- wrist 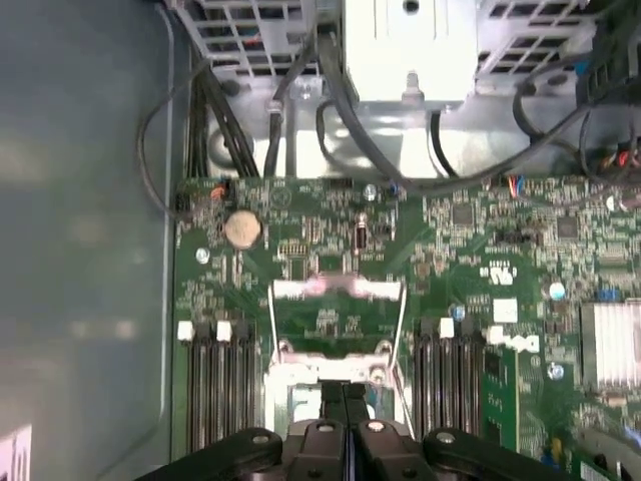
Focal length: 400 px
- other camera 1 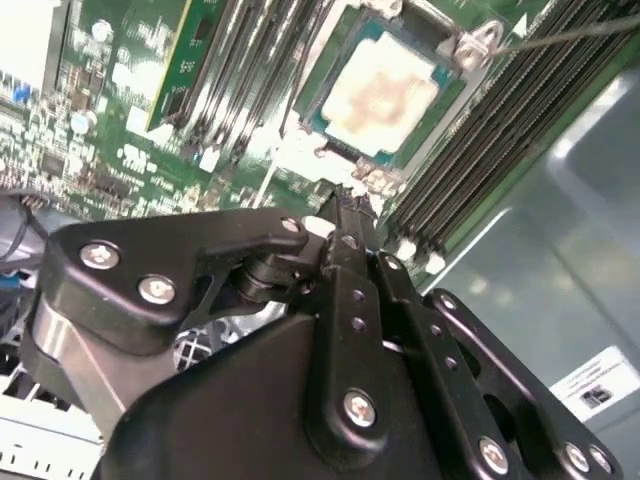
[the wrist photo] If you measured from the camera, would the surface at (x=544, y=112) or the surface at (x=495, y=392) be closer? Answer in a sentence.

When the surface at (x=544, y=112) and the surface at (x=495, y=392) are compared by distance to the camera, the closer is the surface at (x=495, y=392).

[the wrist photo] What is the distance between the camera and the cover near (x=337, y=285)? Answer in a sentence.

The camera sees the cover near (x=337, y=285) at a depth of 220 millimeters.

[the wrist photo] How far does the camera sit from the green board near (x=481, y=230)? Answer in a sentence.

Looking through the camera, the green board near (x=481, y=230) is about 221 millimeters away.

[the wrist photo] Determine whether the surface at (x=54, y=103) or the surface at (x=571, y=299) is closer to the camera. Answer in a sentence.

From the camera's viewpoint, the closer of the surface at (x=54, y=103) and the surface at (x=571, y=299) is the surface at (x=54, y=103).

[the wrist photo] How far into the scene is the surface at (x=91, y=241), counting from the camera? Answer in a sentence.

Looking through the camera, the surface at (x=91, y=241) is about 150 millimeters away.

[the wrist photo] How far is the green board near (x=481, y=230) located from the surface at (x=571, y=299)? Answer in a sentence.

distance from the green board near (x=481, y=230) to the surface at (x=571, y=299) is roughly 62 millimeters

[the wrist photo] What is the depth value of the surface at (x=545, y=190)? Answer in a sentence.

Measured from the camera, the surface at (x=545, y=190) is 221 millimeters away.

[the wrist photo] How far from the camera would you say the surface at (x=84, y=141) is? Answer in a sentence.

Relative to the camera, the surface at (x=84, y=141) sits at a depth of 144 millimeters.

